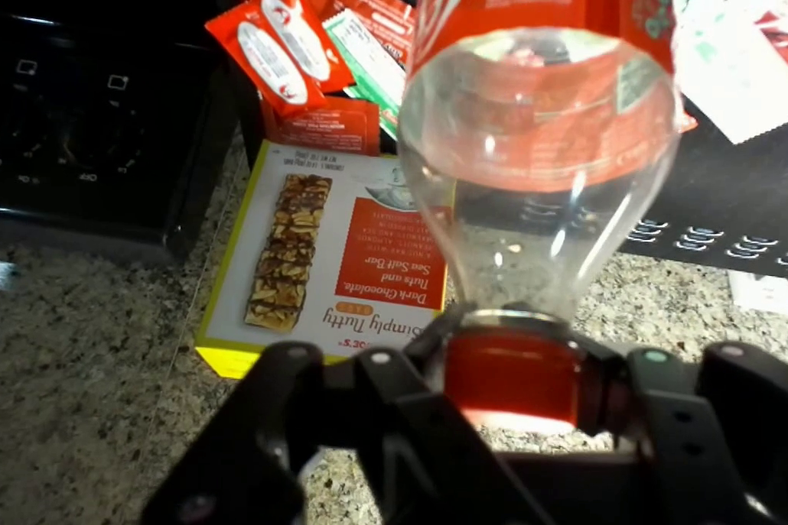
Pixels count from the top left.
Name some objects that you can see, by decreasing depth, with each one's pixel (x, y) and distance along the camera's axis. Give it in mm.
red condiment packet: [345, 124], 365 mm
snack bar box: [333, 251], 344 mm
green and white packet: [380, 80], 327 mm
red condiment packet: [249, 37], 315 mm
red condiment packet: [297, 25], 303 mm

